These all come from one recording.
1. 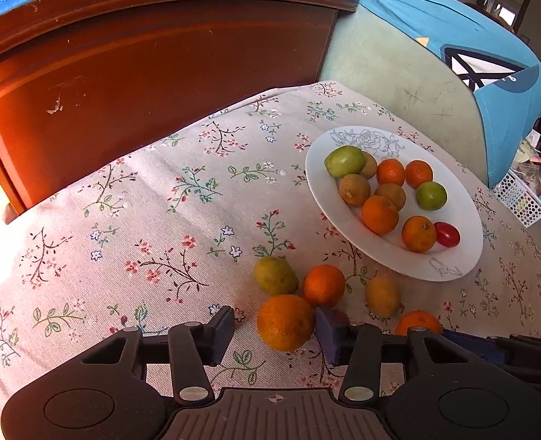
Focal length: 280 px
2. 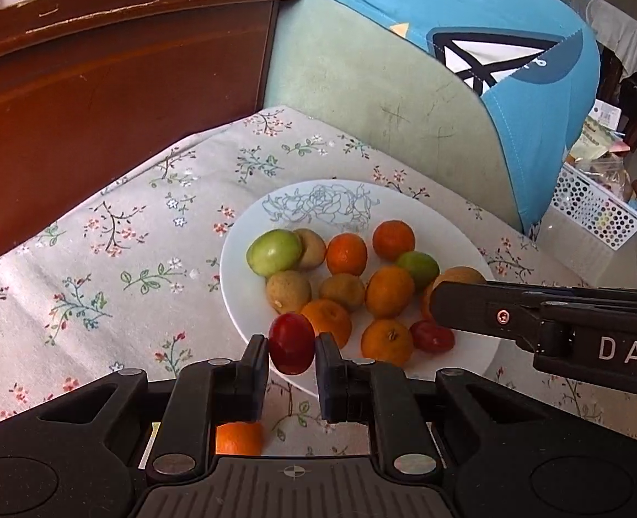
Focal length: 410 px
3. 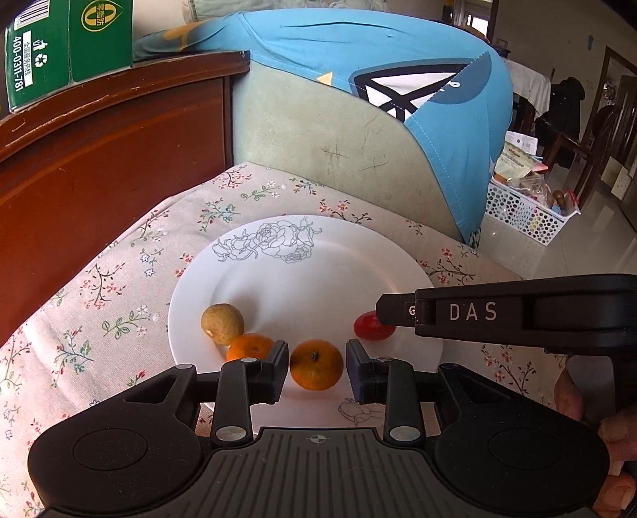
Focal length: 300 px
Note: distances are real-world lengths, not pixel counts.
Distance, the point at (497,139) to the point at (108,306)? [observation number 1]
~17.7 inches
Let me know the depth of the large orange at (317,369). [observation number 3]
That's 6.0 inches.
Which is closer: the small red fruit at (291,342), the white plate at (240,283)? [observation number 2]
The small red fruit.
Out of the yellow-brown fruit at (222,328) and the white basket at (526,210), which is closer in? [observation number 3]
The yellow-brown fruit, by the look of it.
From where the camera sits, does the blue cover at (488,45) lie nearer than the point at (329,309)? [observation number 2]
No
